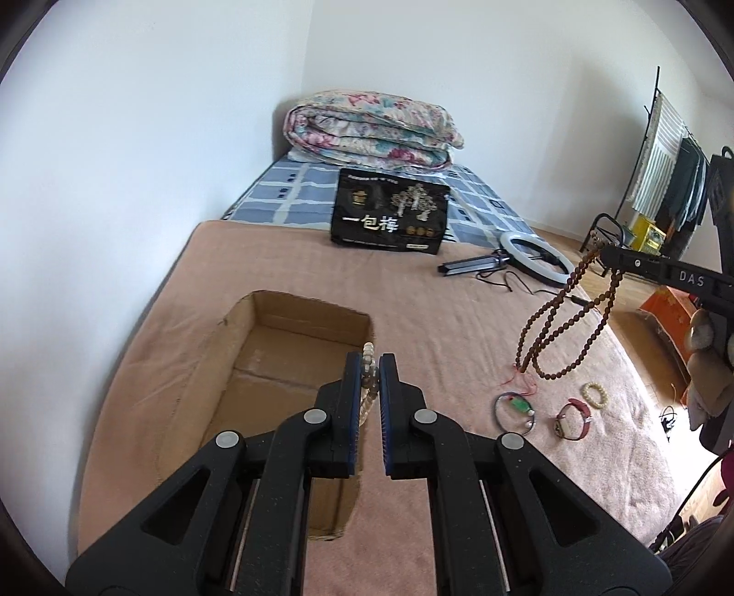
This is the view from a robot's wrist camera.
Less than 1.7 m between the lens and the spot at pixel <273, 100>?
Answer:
Yes.
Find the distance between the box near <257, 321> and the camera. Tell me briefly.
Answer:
Roughly 0.369 m.
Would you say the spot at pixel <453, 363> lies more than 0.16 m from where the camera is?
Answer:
Yes.
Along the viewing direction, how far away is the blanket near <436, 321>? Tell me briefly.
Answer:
Looks like 0.447 m.
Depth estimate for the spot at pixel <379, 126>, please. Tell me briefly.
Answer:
I'd say 1.005 m.
